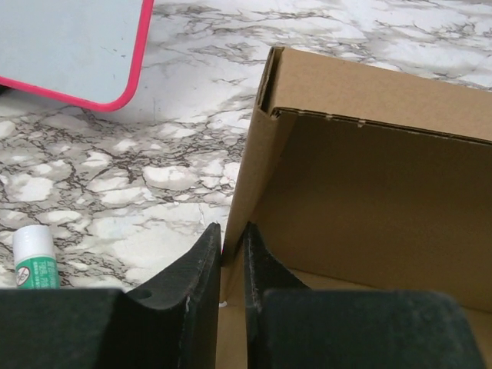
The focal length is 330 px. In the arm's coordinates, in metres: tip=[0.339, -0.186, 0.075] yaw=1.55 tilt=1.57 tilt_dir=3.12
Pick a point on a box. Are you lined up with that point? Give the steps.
Box: at (404, 184)
Where the gripper would land, going straight down: (232, 230)
Gap right in the image: about 0.071 m
Gap up in the image: about 0.009 m
Image right, in the arm's axes = (cos(yaw), sin(yaw)) = (cos(1.55), sin(1.55)) = (0.021, 1.000)
Image up, in the arm's axes = (-sin(yaw), cos(yaw)) = (-1.000, 0.021)
Move = gap right * image right + gap up * image up = 0.071 * (0.021, 1.000) + 0.009 * (-1.000, 0.021) = (-0.008, 0.071) m
Goal = tip + move = (0.339, -0.186) + (-0.008, 0.071) = (0.331, -0.115) m
Distance to move = sqrt((-0.008)^2 + 0.071^2) = 0.071 m
Lined up (within 0.02 m)? 0.071 >= 0.02, so no
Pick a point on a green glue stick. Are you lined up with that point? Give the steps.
Green glue stick: at (33, 249)
Where the gripper would land, going straight down: (232, 230)
Gap right in the image: about -0.105 m
Gap up in the image: about 0.010 m (as if seen from straight overhead; perspective puts the point's pixel below the landing spot)
Image right, in the arm's axes = (cos(yaw), sin(yaw)) = (cos(1.55), sin(1.55)) = (0.021, 1.000)
Image up, in the arm's axes = (-sin(yaw), cos(yaw)) = (-1.000, 0.021)
Move = gap right * image right + gap up * image up = -0.105 * (0.021, 1.000) + 0.010 * (-1.000, 0.021) = (-0.012, -0.105) m
Goal = tip + move = (0.339, -0.186) + (-0.012, -0.105) = (0.327, -0.291) m
Distance to move = sqrt((-0.012)^2 + (-0.105)^2) = 0.106 m
Lined up (within 0.02 m)? 0.106 >= 0.02, so no
